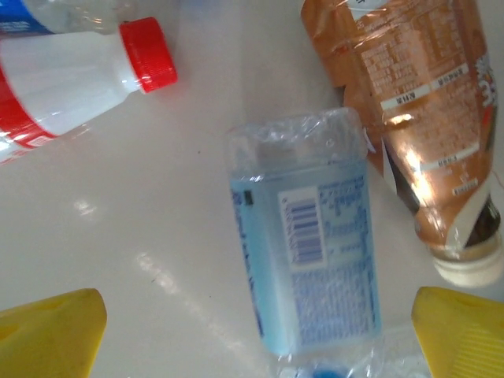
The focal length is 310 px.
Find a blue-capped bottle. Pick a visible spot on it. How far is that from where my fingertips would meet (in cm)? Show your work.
Where the fingertips would meet: at (257, 303), depth ≈ 9.4 cm
Blue-capped bottle: at (298, 175), depth ≈ 11.3 cm
Forward = object depth - fingertip depth = 11.3 - 9.4 = 1.9 cm
Right of the fingertips ≈ 1.5 cm
Down from the fingertips ≈ -4.0 cm
Distance = √(forward² + right² + down²) = √(1.9² + 1.5² + (-4.0)²) = 4.7 cm
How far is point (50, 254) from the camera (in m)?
0.178
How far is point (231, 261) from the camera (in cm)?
17.9
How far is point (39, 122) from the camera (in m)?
0.128
